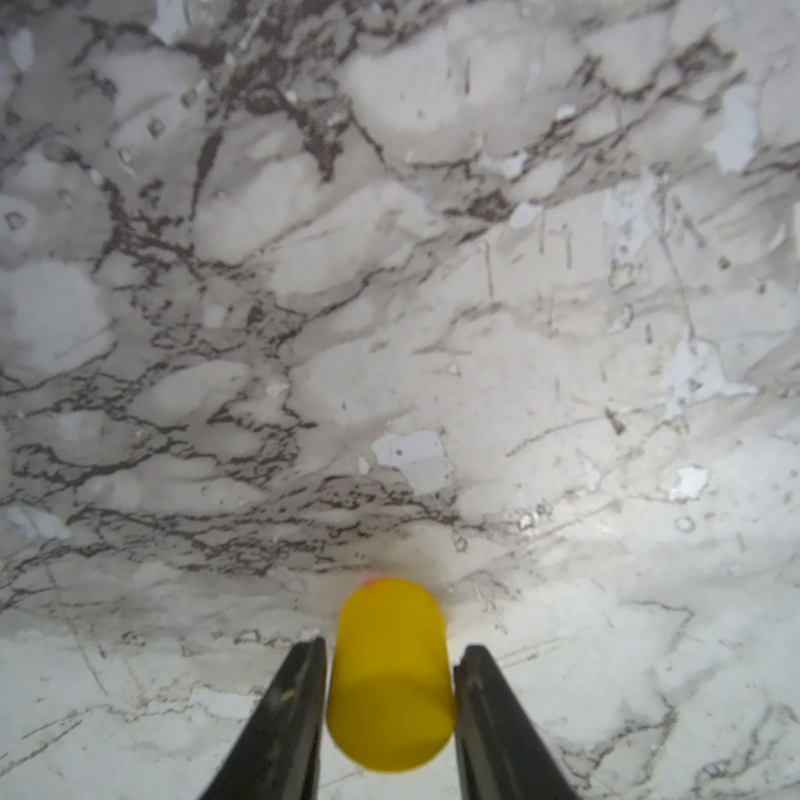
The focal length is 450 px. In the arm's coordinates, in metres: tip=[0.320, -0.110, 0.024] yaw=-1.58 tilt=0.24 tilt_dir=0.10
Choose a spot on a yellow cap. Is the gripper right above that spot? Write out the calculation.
Yellow cap: at (389, 700)
Going straight down, the gripper lands at: (384, 661)
Offset right in the picture ≈ 0.001 m
Offset up in the picture ≈ 0.003 m
Picture right, in the arm's axes = (cos(yaw), sin(yaw)) = (cos(-1.58), sin(-1.58)) = (-0.009, -1.000)
Picture up, in the arm's axes = (-sin(yaw), cos(yaw)) = (1.000, -0.009)
Move = offset right × picture right + offset up × picture up = 0.001 × (-0.009, -1.000) + 0.003 × (1.000, -0.009) = (0.003, -0.001) m
Goal = tip + move = (0.320, -0.110) + (0.003, -0.001) = (0.323, -0.111) m
Length of the move = √(0.003² + (-0.001)²) = 0.003 m
Lined up (within 0.02 m)? 0.003 < 0.02, so yes
